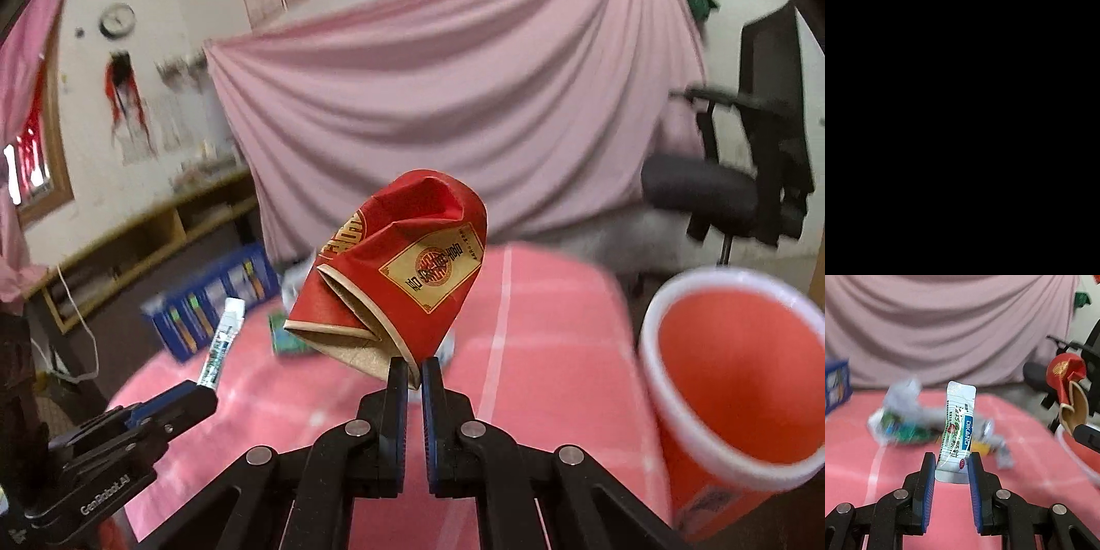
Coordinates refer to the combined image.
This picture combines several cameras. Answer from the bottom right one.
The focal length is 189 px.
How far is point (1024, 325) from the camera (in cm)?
106.3
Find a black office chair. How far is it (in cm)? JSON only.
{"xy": [1097, 363], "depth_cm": 55.4}
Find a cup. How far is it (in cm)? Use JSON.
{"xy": [1067, 374], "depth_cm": 15.5}
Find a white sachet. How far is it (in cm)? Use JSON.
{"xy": [958, 431], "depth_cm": 13.3}
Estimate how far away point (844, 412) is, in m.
0.287
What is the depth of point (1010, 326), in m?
1.063
